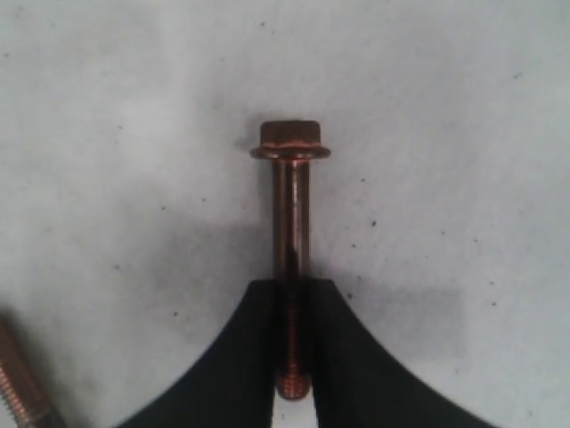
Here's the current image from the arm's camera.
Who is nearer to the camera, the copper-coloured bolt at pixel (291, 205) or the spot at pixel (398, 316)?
Comparing the copper-coloured bolt at pixel (291, 205) and the spot at pixel (398, 316), the smaller distance from the camera belongs to the copper-coloured bolt at pixel (291, 205).
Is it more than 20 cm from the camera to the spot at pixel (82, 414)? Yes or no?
No.
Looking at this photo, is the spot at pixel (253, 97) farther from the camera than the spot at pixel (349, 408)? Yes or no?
Yes.
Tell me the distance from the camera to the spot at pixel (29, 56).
The camera sees the spot at pixel (29, 56) at a depth of 11.8 cm.
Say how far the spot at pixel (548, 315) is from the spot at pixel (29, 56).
The straight-line distance between the spot at pixel (548, 315) and the spot at pixel (29, 56) is 16.4 cm.
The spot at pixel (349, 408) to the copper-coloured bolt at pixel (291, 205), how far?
The vector from the spot at pixel (349, 408) to the copper-coloured bolt at pixel (291, 205) has a length of 5.5 cm.
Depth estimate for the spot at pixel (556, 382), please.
The photo places the spot at pixel (556, 382) at a depth of 13.5 cm.
